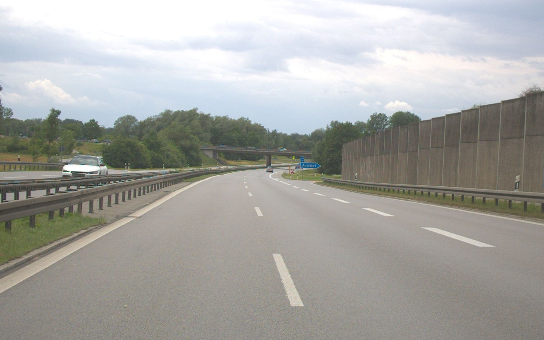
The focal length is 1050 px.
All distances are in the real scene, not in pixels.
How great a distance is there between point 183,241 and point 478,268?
637cm

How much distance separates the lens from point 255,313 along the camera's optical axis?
1052cm

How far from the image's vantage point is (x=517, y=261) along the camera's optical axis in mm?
16871

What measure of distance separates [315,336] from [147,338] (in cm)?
148

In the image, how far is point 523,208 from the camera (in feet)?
121

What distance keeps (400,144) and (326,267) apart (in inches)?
2456

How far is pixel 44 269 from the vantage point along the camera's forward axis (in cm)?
1453

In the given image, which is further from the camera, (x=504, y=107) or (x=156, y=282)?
(x=504, y=107)

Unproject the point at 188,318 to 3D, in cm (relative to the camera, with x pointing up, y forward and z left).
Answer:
(-145, 1031, 82)

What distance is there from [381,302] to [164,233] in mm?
10928

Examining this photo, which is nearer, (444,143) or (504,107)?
(504,107)

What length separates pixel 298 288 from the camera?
12.7m

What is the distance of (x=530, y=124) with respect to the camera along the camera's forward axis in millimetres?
41436

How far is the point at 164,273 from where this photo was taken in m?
14.4

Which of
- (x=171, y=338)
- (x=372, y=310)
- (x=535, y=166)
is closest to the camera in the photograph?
(x=171, y=338)

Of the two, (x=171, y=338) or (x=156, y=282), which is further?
(x=156, y=282)

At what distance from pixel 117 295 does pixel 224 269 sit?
10.4 feet

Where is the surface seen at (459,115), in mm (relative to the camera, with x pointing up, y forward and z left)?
(2850, 55509, -9930)

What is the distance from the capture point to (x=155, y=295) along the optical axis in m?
12.0

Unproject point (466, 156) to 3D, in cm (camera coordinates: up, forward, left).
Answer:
(66, 5322, -989)

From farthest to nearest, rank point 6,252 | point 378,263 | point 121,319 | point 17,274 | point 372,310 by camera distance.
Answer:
point 378,263 → point 6,252 → point 17,274 → point 372,310 → point 121,319

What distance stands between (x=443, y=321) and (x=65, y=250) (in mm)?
8886

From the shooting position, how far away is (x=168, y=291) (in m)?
12.4
